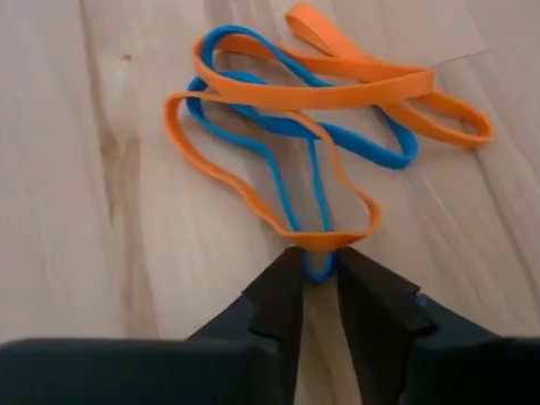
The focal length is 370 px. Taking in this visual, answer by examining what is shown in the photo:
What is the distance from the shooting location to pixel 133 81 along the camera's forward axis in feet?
0.44

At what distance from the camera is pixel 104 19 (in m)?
0.14

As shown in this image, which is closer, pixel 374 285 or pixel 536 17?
pixel 374 285

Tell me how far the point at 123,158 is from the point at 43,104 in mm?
39

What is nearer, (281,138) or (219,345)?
(219,345)

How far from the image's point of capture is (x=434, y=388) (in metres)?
0.05

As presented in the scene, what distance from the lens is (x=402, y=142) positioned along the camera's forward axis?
0.12 metres

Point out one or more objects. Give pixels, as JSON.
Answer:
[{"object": "blue band", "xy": [317, 269]}]

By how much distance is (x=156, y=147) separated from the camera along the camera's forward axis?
126 millimetres

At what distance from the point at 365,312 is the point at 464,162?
0.218ft

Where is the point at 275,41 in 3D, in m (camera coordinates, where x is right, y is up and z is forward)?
(0.002, 0.059, 0.133)

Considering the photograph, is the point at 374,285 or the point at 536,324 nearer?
the point at 374,285

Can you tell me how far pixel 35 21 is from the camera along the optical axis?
5.75 inches

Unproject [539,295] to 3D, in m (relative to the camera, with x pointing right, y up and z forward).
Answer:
(0.078, -0.027, 0.101)

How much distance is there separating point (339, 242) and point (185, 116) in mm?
68

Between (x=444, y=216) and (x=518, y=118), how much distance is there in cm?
4.3

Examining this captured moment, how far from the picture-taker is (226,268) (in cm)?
11.2

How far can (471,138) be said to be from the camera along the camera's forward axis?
0.11 m
